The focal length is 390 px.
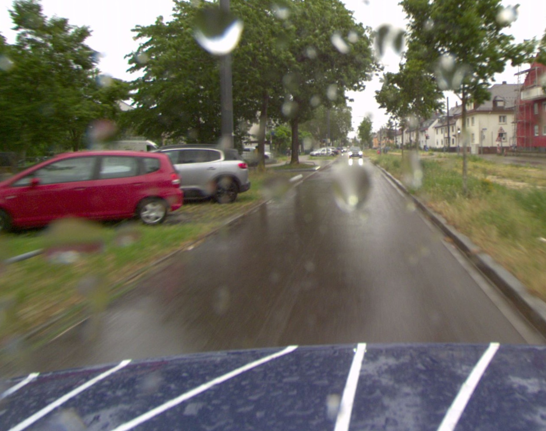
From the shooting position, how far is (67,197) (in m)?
8.17

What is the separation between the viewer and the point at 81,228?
8426 mm

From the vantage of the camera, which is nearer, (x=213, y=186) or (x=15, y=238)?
(x=15, y=238)

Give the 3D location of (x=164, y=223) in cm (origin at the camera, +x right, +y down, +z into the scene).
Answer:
(-209, 9, 900)

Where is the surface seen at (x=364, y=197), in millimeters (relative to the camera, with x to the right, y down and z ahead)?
(2976, -537, 12328)

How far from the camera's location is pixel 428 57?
839 centimetres

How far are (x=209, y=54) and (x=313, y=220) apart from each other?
37.4ft

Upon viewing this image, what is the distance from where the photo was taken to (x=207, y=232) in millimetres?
8627

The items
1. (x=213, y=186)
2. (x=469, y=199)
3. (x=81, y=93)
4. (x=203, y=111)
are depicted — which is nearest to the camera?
(x=469, y=199)

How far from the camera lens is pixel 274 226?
8984 millimetres

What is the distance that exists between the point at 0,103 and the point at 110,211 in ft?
31.2

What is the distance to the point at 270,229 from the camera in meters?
8.62

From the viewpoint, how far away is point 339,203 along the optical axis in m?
11.5

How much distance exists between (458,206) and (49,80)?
47.2ft

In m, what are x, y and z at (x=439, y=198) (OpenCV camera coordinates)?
(4.36, -0.38, 9.66)

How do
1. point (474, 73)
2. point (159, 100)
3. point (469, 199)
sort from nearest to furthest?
point (474, 73)
point (469, 199)
point (159, 100)

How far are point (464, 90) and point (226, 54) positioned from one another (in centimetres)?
942

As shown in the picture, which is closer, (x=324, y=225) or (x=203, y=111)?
(x=324, y=225)

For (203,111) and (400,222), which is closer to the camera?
(400,222)

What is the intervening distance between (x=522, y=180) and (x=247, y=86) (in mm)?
12569

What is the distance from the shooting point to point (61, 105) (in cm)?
1515

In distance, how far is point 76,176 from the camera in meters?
8.27

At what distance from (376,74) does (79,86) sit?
745 inches
